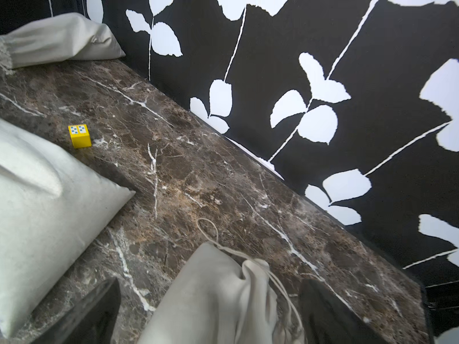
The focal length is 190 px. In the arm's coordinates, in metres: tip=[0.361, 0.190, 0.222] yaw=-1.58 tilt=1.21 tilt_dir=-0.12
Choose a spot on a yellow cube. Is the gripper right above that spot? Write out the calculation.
Yellow cube: at (79, 136)
Spot straight below the gripper: (172, 322)
Error right in the image ~ -0.195 m
Error up in the image ~ 0.256 m
Image right, in the arm's axes = (cos(yaw), sin(yaw)) = (cos(-1.58), sin(-1.58)) = (-0.009, -1.000)
Image up, in the arm's axes = (-sin(yaw), cos(yaw)) = (1.000, -0.009)
Move = error right * image right + error up * image up = -0.195 * (-0.009, -1.000) + 0.256 * (1.000, -0.009) = (0.258, 0.193) m
New position = tip + move = (0.361, 0.190) + (0.258, 0.193) = (0.619, 0.383) m
Distance to move = sqrt(0.258**2 + 0.193**2) = 0.322 m
Lined up (within 0.02 m)? 0.322 >= 0.02, so no
